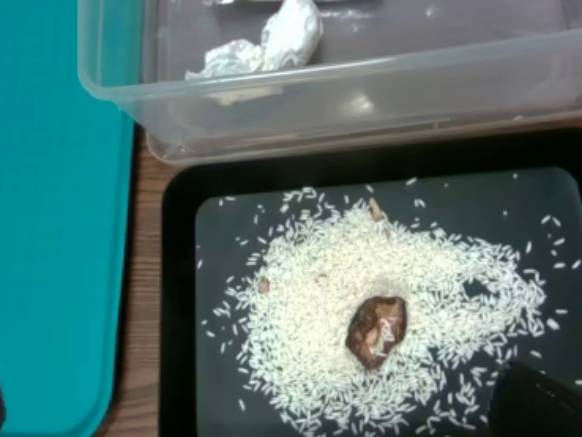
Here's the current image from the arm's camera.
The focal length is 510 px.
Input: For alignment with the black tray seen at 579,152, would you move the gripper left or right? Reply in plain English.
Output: From the hand's current position, the black tray seen at 579,152 is to the right.
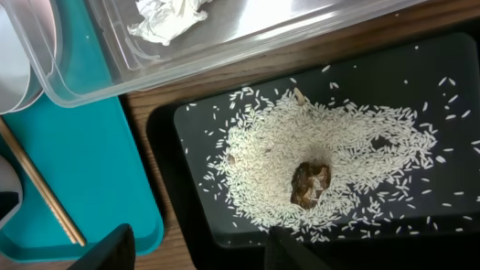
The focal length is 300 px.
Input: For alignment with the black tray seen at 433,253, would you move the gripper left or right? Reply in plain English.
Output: From the hand's current position, the black tray seen at 433,253 is to the right.
